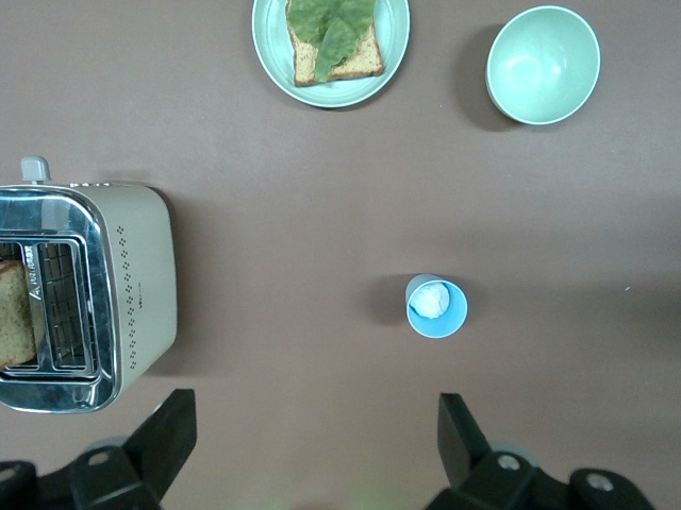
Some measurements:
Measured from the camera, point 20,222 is 42 cm away.
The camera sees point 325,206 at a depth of 58 cm.
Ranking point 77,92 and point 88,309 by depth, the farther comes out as point 77,92.
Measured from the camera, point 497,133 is 56 cm away.
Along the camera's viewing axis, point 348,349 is 62 cm out.
